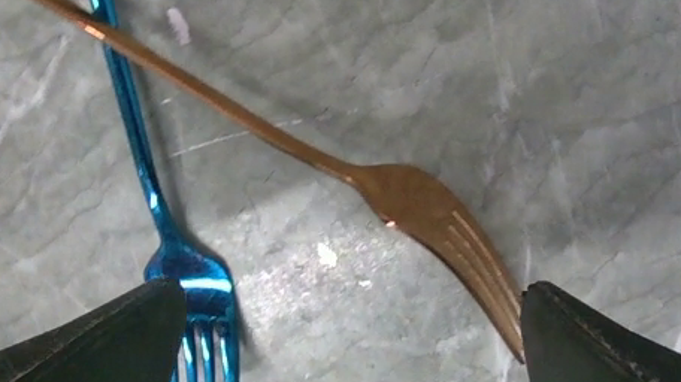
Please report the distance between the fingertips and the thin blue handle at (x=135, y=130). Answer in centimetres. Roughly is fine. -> 7
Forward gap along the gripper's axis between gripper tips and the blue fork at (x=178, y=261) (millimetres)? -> 18
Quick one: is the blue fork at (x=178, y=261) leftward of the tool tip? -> Yes
